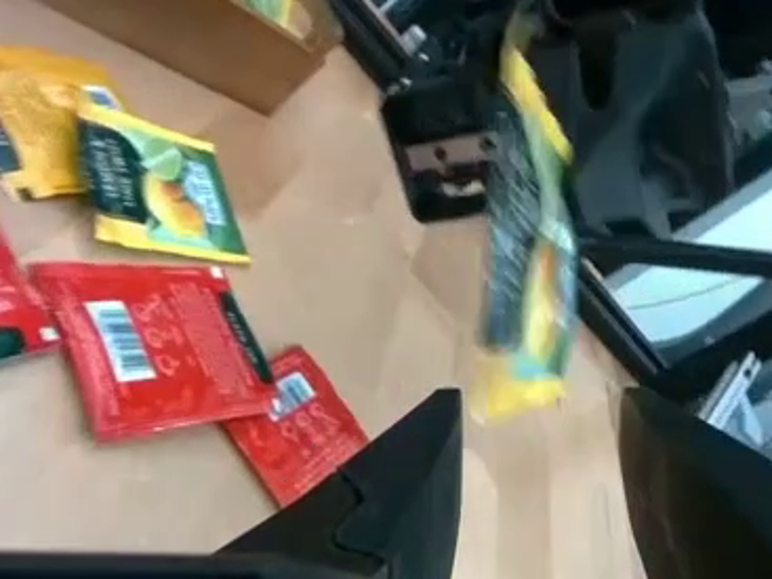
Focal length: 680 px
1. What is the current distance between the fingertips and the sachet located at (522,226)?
Approximately 56 mm.
